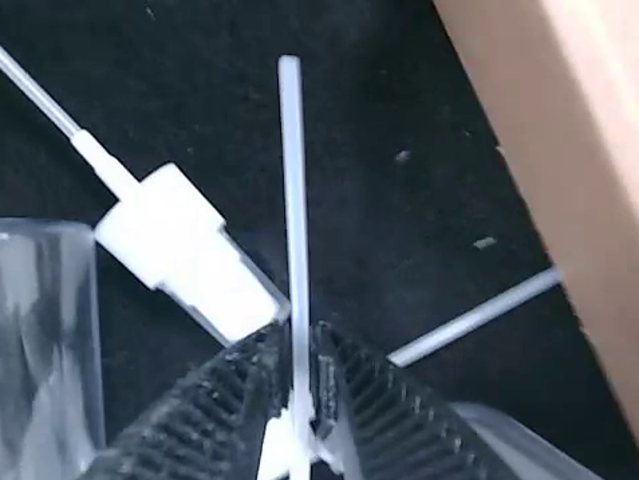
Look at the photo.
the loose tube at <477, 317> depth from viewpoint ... 146 mm
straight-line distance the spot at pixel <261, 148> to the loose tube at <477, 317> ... 66 mm
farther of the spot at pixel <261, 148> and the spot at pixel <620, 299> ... the spot at pixel <261, 148>
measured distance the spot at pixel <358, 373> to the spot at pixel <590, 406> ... 69 mm
